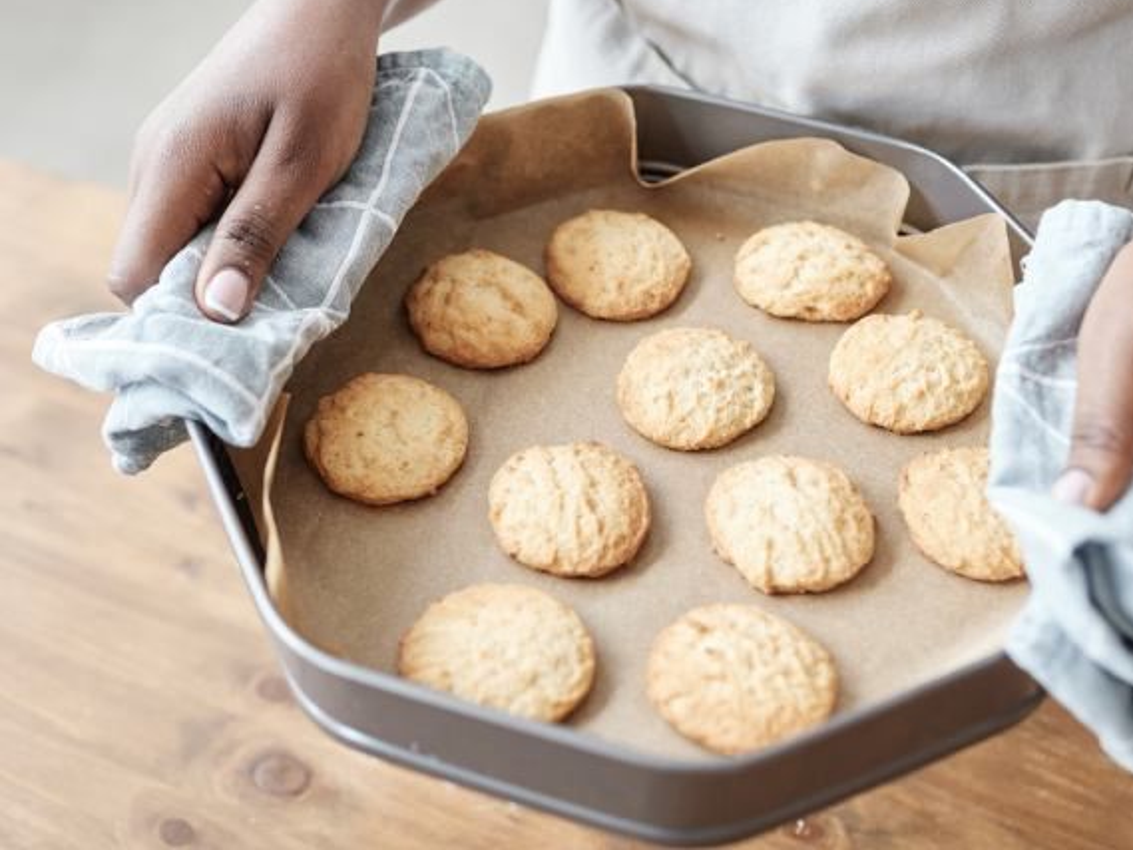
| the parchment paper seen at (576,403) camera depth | 84.7cm |
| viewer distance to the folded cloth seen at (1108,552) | 67.0cm |
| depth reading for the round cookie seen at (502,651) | 73.3cm |
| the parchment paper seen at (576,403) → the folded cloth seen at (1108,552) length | 24.7cm |
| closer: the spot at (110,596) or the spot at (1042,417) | The spot at (1042,417) |
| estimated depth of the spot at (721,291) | 88.8cm |
